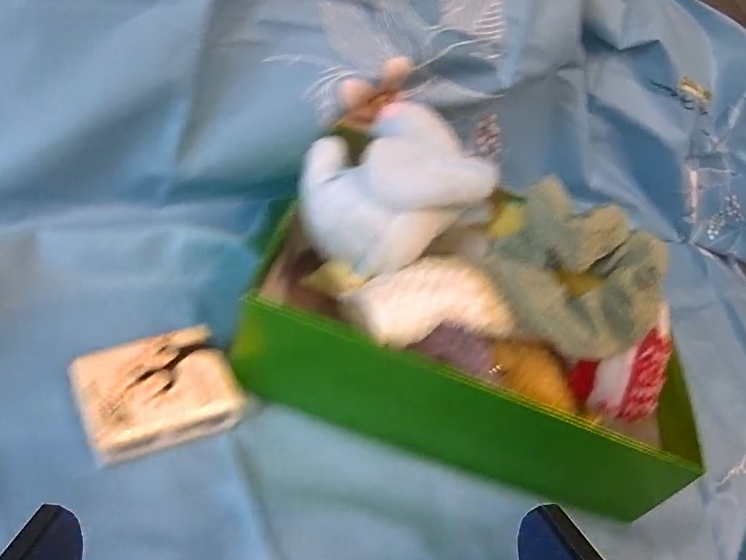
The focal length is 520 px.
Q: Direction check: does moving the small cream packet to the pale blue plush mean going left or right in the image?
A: right
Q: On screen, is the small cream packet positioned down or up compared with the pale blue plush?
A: down
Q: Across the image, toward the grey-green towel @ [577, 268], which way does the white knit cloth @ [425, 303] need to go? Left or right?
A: right
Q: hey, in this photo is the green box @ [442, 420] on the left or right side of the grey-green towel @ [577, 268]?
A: left
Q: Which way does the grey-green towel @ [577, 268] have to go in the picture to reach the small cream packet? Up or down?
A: down
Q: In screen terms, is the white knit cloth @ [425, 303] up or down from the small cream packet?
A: up
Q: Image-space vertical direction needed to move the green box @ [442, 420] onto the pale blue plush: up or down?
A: up
